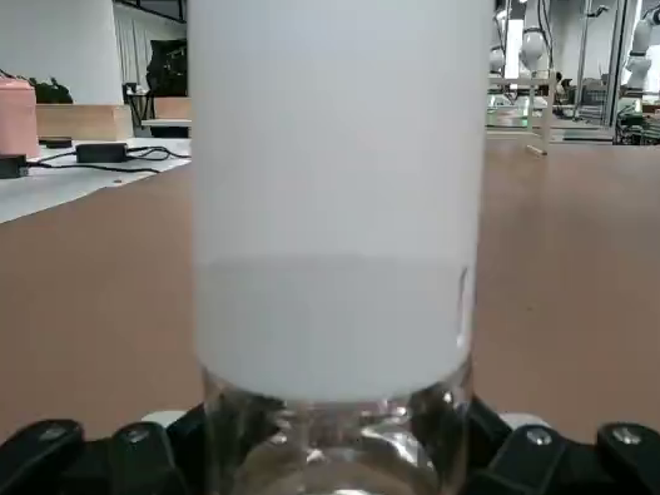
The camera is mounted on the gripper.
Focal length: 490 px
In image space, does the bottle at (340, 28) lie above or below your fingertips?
above
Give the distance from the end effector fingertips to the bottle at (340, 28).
114mm
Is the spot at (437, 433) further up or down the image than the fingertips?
down
